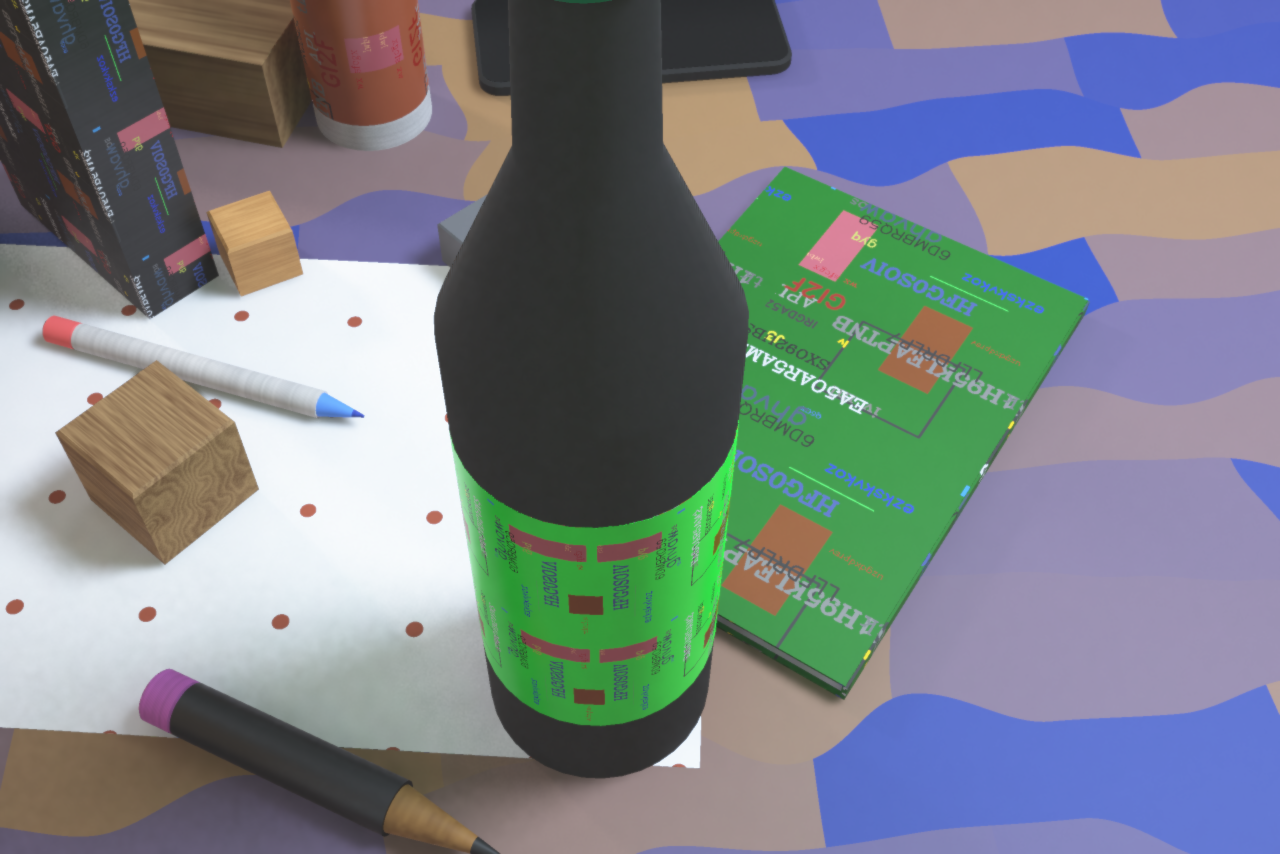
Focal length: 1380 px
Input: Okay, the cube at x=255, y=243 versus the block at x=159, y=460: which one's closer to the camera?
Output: block
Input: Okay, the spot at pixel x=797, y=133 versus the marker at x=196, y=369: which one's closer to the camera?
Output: marker at x=196, y=369
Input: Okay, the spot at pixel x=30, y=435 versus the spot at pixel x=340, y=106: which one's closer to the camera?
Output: spot at pixel x=30, y=435
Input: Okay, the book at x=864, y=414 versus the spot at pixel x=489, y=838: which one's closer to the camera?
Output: spot at pixel x=489, y=838
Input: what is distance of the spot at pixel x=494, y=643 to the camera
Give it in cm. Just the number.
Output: 42
